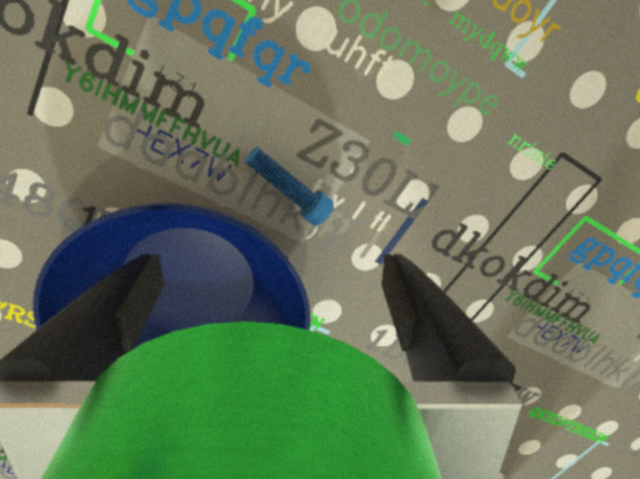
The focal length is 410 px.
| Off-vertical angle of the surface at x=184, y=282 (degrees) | 90 |
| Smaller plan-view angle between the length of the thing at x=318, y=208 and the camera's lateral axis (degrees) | 44 |
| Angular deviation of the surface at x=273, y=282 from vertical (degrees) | 45 |
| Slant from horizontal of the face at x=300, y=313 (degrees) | 66 |
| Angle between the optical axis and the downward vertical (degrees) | 31 |
